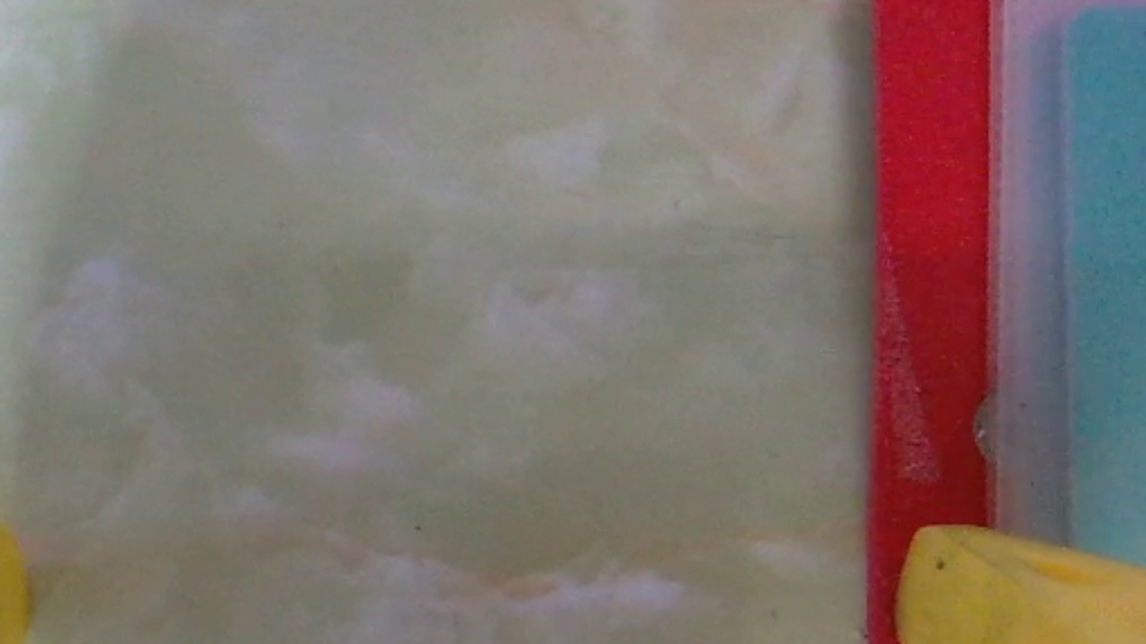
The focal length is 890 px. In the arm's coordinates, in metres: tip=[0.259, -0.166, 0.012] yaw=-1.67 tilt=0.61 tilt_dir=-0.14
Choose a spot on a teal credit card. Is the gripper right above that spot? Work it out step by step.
Teal credit card: pixel (1117, 46)
Spot straight below the gripper: (460, 513)
Gap right in the image ≈ 0.068 m
Gap up in the image ≈ 0.050 m
Image right, in the arm's axes = (cos(yaw), sin(yaw)) = (cos(-1.67), sin(-1.67)) = (-0.099, -0.995)
Image up, in the arm's axes = (-sin(yaw), cos(yaw)) = (0.995, -0.099)
Move = gap right · image right + gap up · image up = 0.068 · (-0.099, -0.995) + 0.050 · (0.995, -0.099) = (0.043, -0.073) m
New position = tip + move = (0.259, -0.166) + (0.043, -0.073) = (0.302, -0.239) m
Distance to move = √(0.043² + (-0.073)²) = 0.085 m
Lined up (within 0.02 m)? 0.085 ≥ 0.02, so no
